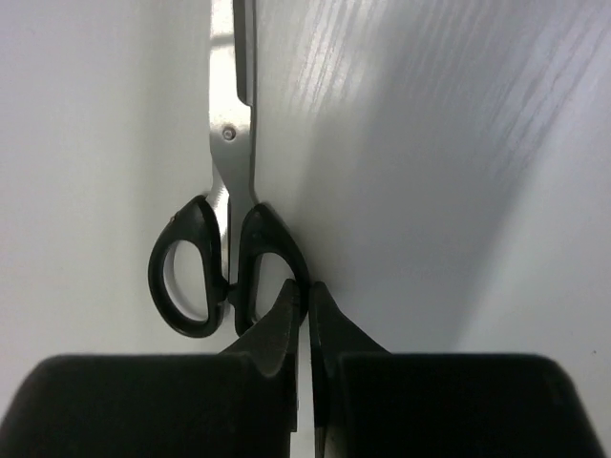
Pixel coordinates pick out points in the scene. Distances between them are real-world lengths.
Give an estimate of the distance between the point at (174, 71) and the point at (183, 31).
12 millimeters
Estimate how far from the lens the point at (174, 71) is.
117 millimeters
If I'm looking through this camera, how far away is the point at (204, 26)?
110 millimeters
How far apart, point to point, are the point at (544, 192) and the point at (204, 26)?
114 millimeters
